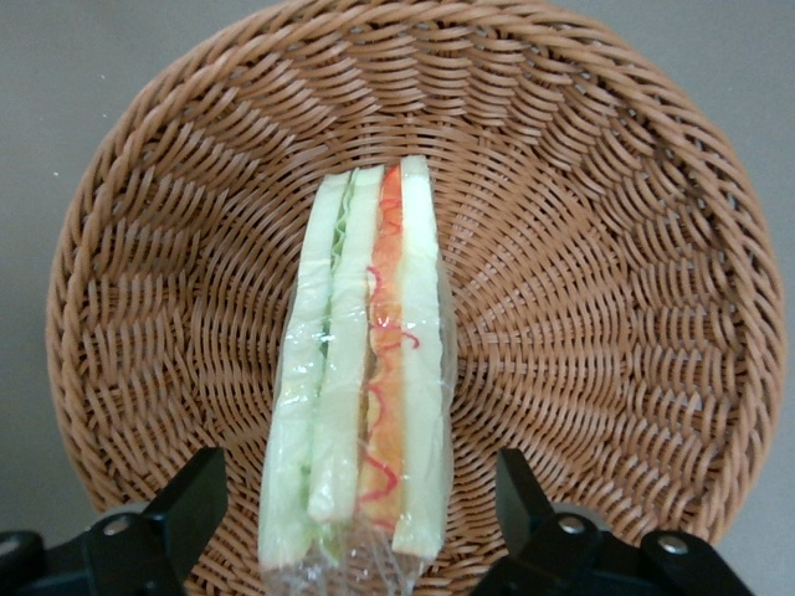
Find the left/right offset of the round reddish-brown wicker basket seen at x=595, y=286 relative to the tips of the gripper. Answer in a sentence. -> Centering the tool tip on the round reddish-brown wicker basket seen at x=595, y=286 calls for a sideways translation of 10.3cm right.
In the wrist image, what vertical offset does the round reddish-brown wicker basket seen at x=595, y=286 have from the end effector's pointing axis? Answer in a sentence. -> In the gripper's frame, the round reddish-brown wicker basket seen at x=595, y=286's up/down displacement from the approach line is 5.0cm up.
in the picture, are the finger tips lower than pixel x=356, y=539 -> No.
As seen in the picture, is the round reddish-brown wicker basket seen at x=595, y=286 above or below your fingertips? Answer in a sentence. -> In the picture, the round reddish-brown wicker basket seen at x=595, y=286 is above the fingertips.
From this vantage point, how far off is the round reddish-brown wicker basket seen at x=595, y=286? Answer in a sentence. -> The range from the camera to the round reddish-brown wicker basket seen at x=595, y=286 is 22.3cm.
